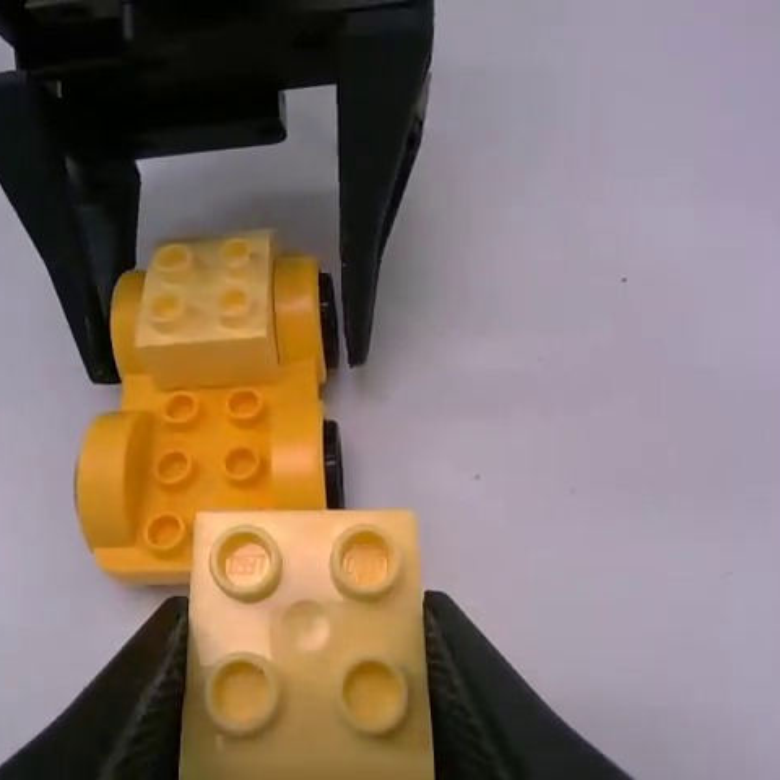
the pale block at (207,309) how wide
I need it in cm. Answer in a sentence.

That'd be about 3.1 cm.

Depth-wise, which is further back, the pale block at (207,309) or the yellow block at (306,649)? Answer in a sentence.

The pale block lies farther out.

I'm wondering how far the yellow block at (306,649) is from the pale block at (207,309). I need it in cm. Tell me briefly.

About 8.9 cm.

